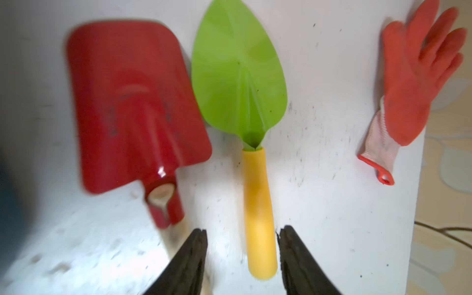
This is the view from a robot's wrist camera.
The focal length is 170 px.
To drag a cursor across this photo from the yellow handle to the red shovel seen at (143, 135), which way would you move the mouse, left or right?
Left.
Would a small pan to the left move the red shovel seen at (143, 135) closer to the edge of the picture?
No.
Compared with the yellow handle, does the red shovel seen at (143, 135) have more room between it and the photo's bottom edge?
Yes.
